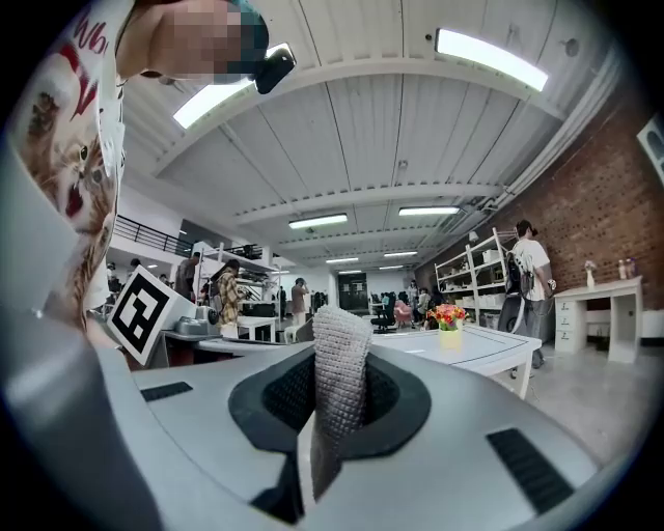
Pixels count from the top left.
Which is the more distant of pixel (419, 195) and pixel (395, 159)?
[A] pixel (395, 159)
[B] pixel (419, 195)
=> [B]
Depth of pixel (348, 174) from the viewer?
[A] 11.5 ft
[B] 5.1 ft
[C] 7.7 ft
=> [C]
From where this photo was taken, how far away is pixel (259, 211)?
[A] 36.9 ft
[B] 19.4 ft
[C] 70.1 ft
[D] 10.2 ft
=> [D]
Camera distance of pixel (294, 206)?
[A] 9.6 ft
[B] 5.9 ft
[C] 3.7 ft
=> [A]
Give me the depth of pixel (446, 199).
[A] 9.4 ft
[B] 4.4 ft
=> [A]
